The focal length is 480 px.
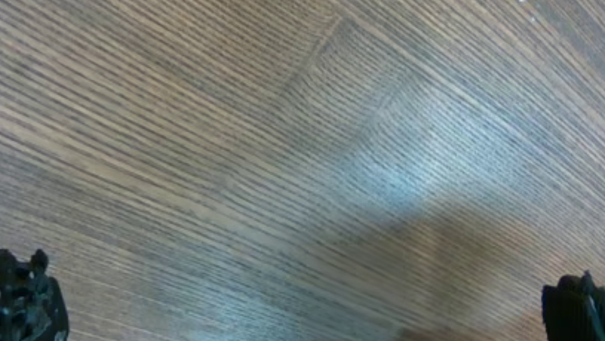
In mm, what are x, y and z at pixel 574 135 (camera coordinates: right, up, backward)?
(129, 17, -224)

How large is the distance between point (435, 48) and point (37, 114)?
0.471 feet

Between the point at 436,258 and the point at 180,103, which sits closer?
the point at 180,103

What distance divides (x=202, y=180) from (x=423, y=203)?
9.8 centimetres

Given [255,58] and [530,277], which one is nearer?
[255,58]

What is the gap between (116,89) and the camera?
0.16m

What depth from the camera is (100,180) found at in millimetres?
170

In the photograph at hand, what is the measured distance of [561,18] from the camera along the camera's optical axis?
0.638ft

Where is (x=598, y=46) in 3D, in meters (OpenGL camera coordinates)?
(0.131, 0.055, -0.206)

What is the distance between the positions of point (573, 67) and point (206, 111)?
16.0 cm

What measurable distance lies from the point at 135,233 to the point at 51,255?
0.098 feet

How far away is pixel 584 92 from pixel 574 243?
87 millimetres

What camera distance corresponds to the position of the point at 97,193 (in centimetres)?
17.2

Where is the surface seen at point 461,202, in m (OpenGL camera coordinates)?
(0.073, -0.014, -0.222)

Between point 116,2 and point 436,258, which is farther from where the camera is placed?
point 436,258

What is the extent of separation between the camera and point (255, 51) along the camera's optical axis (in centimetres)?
16.5

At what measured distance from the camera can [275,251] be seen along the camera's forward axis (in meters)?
0.20

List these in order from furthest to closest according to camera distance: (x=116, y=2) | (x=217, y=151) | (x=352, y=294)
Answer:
(x=352, y=294) > (x=217, y=151) > (x=116, y=2)

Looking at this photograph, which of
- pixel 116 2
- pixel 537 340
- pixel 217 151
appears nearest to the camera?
pixel 116 2

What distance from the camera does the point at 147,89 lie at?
0.528 ft

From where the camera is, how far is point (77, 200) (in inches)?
6.74

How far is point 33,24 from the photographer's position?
0.470 feet

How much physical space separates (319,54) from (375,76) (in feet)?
0.08
